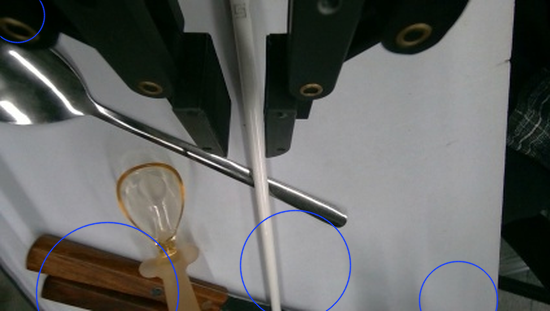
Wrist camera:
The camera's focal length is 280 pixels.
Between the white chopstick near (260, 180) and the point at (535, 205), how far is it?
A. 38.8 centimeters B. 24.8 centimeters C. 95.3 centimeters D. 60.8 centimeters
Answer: B
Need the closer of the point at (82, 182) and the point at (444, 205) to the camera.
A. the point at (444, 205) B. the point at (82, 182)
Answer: B
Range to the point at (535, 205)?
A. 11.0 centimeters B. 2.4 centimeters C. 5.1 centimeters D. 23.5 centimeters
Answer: D
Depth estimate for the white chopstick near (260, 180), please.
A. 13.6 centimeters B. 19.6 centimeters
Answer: A
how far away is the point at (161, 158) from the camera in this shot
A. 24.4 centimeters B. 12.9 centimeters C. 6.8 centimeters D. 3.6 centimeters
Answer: B
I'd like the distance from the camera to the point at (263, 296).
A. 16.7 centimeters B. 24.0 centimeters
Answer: A
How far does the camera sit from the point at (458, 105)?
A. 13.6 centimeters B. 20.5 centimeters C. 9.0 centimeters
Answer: A
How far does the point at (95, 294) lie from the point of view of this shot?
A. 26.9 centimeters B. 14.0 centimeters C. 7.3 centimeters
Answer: B
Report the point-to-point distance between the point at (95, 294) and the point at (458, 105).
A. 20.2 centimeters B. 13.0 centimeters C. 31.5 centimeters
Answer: A
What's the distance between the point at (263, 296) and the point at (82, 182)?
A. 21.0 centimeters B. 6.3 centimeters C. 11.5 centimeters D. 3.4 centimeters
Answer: C
